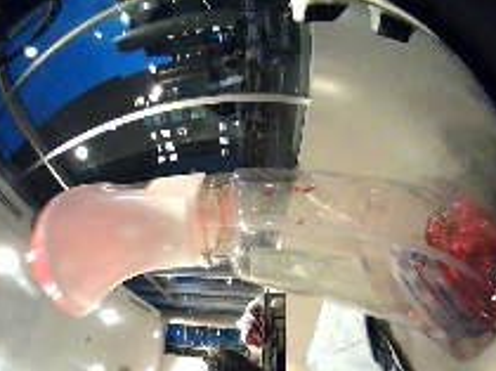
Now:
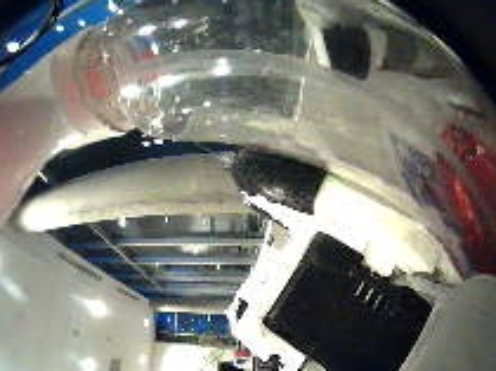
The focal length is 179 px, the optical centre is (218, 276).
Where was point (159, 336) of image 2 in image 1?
[168, 348]
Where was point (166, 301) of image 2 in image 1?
[177, 313]
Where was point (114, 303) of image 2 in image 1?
[126, 313]
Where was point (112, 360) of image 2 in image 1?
[121, 368]
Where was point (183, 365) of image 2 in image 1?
out of view
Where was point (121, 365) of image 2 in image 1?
out of view
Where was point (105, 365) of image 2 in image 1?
out of view
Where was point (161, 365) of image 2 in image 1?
out of view
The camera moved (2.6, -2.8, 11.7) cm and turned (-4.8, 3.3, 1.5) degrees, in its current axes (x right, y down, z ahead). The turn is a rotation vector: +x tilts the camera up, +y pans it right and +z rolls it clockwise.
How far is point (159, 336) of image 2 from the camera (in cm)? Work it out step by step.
In image 1: (168, 348)
Lens distortion: small
Without the rotation = (168, 348) rotated by (4.8, -3.3, -1.5) degrees = (160, 334)
Shift in y = 334 − 336 = -2 px, too small to triangulate
Depth ≈ 721.4 cm
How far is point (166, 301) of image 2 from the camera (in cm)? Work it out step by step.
In image 1: (177, 313)
Lens distortion: small
Without the rotation = (177, 313) rotated by (4.8, -3.3, -1.5) degrees = (167, 299)
Shift in y = 299 − 301 = -2 px, too small to triangulate
Depth ≈ 695.9 cm
